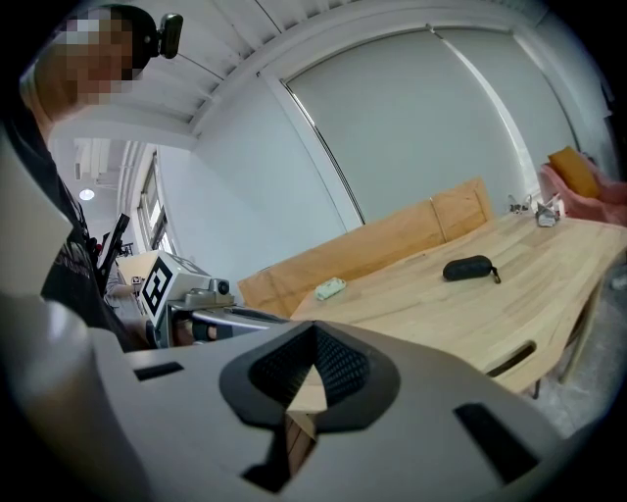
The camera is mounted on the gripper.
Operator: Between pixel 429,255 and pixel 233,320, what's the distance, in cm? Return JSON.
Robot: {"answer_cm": 84.3}
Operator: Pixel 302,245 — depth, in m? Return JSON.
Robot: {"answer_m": 1.034}
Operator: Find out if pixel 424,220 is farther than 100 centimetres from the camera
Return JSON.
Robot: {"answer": false}
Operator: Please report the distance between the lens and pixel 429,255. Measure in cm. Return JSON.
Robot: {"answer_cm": 63.5}
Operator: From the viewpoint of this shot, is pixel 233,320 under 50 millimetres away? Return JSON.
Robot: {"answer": false}
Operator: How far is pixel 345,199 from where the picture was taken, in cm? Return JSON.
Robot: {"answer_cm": 86.3}
